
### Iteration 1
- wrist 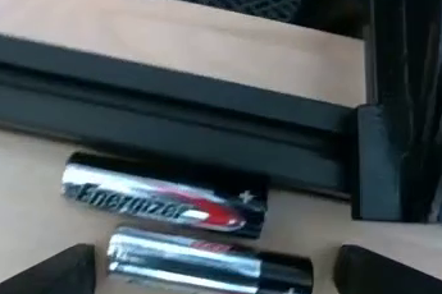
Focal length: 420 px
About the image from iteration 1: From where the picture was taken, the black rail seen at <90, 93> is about 95 mm away.

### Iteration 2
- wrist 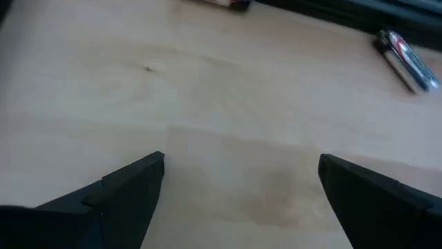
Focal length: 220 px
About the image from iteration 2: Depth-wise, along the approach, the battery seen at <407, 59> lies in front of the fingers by 59 mm.

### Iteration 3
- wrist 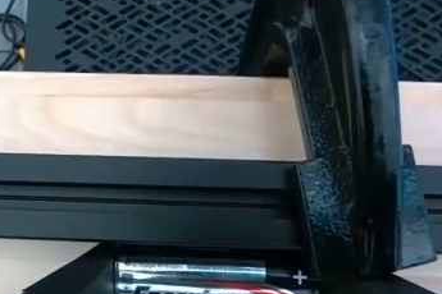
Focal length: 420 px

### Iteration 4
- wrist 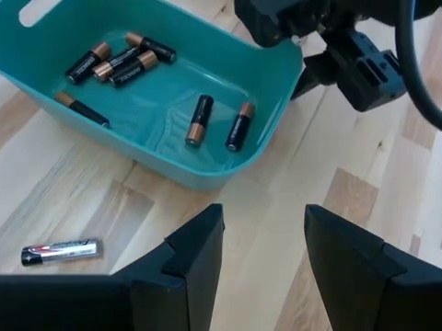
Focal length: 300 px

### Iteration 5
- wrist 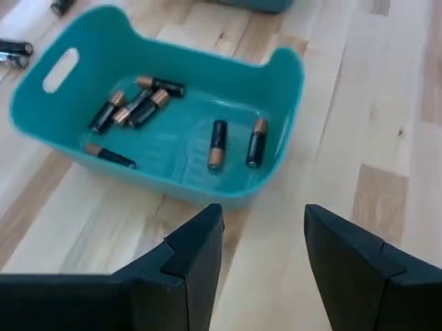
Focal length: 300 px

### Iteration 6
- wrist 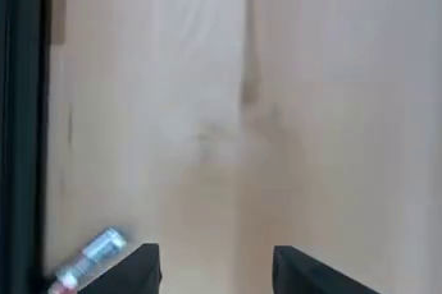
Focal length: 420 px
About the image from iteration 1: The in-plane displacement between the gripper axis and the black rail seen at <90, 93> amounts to 31 mm to the left and 44 mm up.
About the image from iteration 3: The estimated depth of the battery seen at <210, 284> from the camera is 85 mm.
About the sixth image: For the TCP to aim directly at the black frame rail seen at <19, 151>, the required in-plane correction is 89 mm to the left and 7 mm up.
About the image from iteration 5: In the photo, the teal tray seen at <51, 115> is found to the left of the gripper.
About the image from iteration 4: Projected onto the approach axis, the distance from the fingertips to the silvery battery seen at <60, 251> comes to 84 mm.
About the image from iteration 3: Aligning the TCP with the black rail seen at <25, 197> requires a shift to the left.
